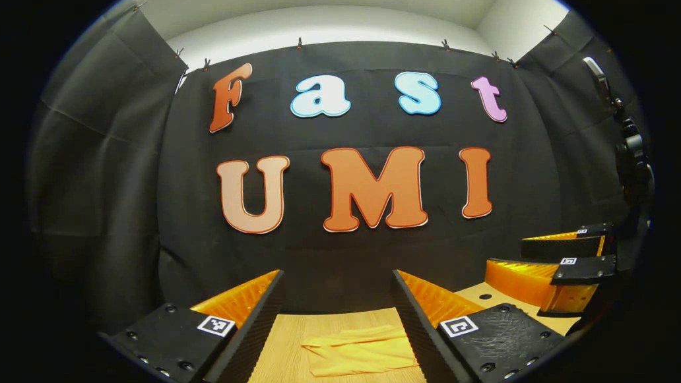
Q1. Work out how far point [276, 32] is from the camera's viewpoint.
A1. Roughly 85.4 cm.

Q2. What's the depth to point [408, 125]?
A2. 76.6 cm.

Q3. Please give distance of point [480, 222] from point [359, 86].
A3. Looks like 82.1 cm.

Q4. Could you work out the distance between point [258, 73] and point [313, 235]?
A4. That's roughly 86.4 cm.

